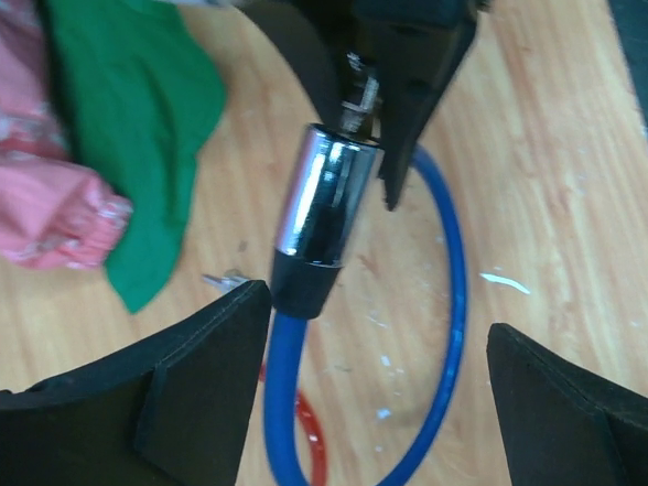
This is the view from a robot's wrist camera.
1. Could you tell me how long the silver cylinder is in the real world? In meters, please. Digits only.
0.038
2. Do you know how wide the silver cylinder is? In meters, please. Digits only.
0.022
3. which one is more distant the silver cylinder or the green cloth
green cloth
